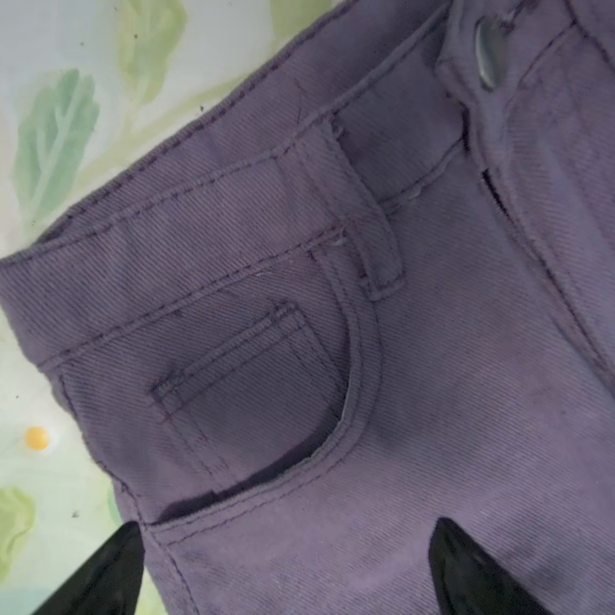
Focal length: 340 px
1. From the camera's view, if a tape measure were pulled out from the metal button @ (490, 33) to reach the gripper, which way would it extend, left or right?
left
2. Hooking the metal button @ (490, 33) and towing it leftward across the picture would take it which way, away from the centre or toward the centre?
toward the centre
